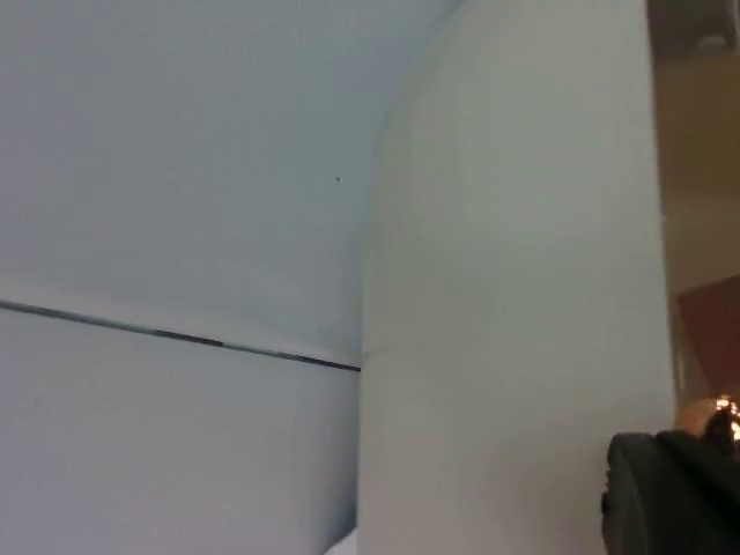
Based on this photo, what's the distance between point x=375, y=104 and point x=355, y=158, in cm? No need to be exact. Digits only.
4

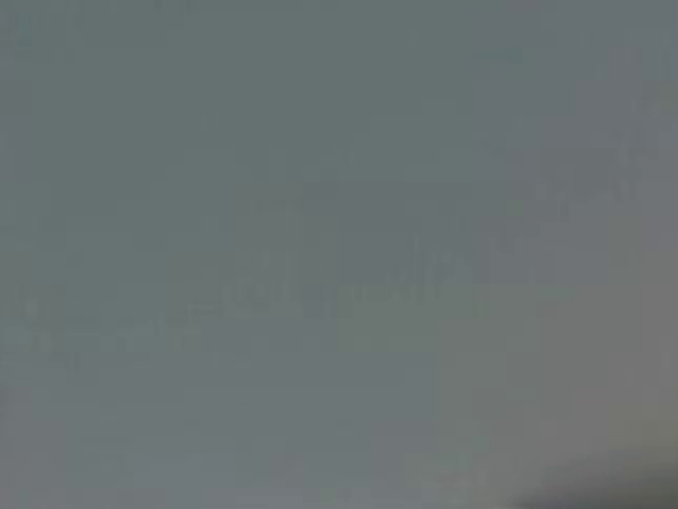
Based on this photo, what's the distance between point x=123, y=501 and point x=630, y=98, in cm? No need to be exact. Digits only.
32

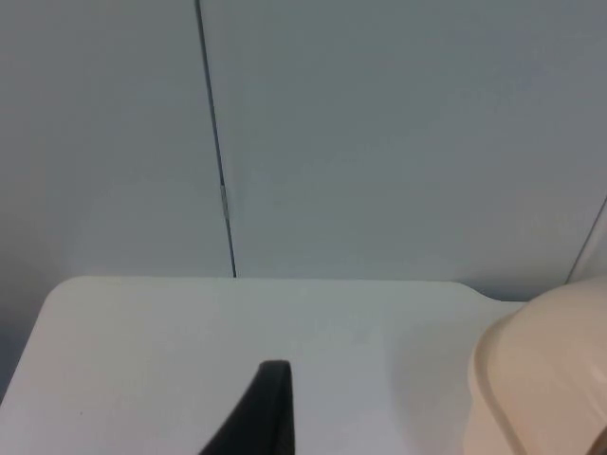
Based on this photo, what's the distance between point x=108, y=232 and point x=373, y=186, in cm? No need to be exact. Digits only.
30

